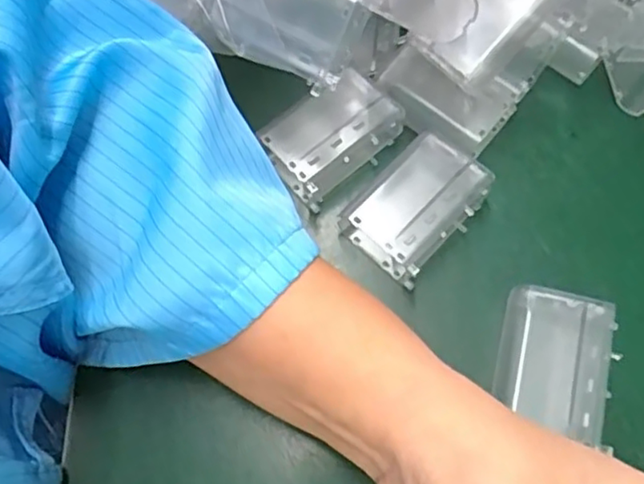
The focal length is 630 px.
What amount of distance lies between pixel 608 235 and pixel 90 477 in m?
0.24

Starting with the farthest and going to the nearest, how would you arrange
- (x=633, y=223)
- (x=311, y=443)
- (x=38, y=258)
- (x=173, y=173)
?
(x=633, y=223), (x=311, y=443), (x=173, y=173), (x=38, y=258)

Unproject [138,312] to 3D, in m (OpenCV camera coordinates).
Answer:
(-0.058, 0.022, 0.201)

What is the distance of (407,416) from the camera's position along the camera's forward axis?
17.9 centimetres

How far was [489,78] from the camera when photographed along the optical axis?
26.5 cm

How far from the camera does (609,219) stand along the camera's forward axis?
277 millimetres

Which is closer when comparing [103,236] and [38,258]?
[38,258]

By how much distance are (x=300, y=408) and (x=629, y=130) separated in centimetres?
20.1

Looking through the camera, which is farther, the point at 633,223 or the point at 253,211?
the point at 633,223

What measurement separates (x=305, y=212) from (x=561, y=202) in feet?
0.38

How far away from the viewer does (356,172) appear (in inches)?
11.30

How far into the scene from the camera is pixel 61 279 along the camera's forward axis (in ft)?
0.62

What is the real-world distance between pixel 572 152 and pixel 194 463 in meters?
0.21

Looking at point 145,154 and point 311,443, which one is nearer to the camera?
point 145,154

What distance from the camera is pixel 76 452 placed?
0.25 m

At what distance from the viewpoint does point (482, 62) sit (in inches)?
10.21

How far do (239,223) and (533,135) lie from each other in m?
0.16

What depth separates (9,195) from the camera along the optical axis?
0.17 m

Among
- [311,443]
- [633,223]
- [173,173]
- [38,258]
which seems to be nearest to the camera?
[38,258]

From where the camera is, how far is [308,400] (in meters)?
0.20

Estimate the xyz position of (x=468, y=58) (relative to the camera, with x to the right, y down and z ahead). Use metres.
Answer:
(0.061, -0.076, 0.261)

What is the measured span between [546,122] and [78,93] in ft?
0.67

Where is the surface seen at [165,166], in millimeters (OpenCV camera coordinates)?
(-51, -25, 206)
